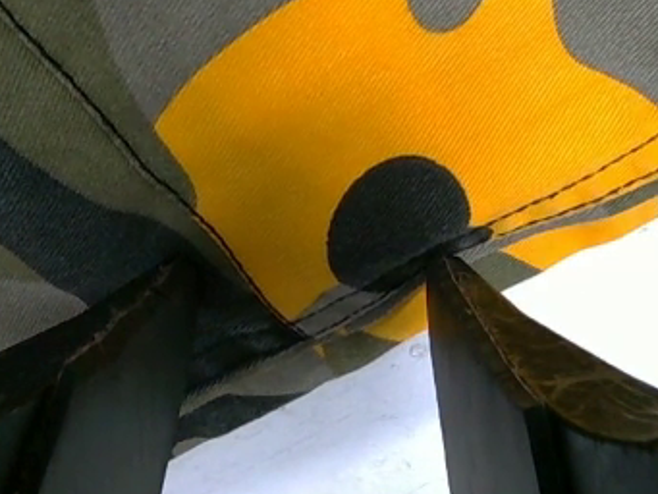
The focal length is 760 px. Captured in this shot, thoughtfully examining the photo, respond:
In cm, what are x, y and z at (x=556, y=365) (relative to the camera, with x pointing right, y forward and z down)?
(2.7, 9.0, 1.4)

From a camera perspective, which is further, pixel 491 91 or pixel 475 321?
pixel 491 91

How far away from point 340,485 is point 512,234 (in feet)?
0.269

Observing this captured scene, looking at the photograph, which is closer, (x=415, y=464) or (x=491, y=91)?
(x=491, y=91)

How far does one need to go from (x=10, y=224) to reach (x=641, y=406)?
10.5 centimetres

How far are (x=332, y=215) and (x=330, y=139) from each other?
1.6 cm

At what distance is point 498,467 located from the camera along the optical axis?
8.3 cm

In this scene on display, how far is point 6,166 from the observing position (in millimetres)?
126

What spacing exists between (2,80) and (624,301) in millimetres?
133

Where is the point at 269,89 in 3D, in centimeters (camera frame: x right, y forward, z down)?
(-1.0, 12.6, -2.7)

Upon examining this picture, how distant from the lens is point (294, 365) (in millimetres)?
161

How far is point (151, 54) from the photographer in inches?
4.73

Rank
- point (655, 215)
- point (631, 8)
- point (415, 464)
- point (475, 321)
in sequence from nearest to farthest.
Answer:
point (475, 321) < point (631, 8) < point (655, 215) < point (415, 464)

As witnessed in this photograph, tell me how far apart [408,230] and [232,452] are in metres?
0.072

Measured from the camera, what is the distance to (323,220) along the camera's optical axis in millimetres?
142

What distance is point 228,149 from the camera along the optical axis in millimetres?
132

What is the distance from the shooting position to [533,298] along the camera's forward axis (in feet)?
0.535

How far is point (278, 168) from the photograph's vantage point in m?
0.135

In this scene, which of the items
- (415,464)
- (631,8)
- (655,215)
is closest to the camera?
(631,8)

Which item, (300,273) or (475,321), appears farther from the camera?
(300,273)

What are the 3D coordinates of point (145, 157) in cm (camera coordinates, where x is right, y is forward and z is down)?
(-3.2, 13.0, -1.6)

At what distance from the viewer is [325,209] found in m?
0.141
